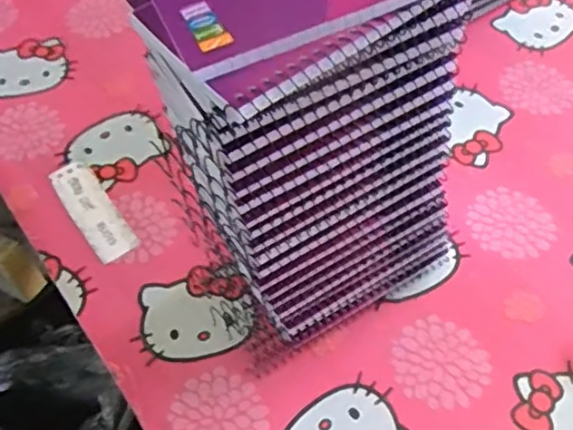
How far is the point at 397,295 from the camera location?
1.476 feet

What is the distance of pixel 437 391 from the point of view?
0.405 m

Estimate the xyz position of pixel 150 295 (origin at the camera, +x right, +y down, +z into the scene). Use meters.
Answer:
(-0.097, 0.060, 0.476)

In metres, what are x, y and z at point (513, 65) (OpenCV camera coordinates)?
(0.209, -0.134, 0.585)

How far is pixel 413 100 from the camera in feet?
1.079

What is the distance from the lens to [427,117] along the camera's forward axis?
34.2 centimetres

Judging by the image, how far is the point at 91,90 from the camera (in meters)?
0.608

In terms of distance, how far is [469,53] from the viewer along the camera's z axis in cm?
60.1

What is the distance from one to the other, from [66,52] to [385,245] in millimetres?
392

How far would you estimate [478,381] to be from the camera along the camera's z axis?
40.5cm

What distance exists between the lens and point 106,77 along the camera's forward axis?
0.610 metres

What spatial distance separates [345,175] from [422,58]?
70 millimetres

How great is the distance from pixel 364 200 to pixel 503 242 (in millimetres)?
162

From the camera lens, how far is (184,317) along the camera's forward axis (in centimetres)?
46.4

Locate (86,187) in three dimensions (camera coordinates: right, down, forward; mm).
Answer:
(-157, -19, 541)

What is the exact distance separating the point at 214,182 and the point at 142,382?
199mm
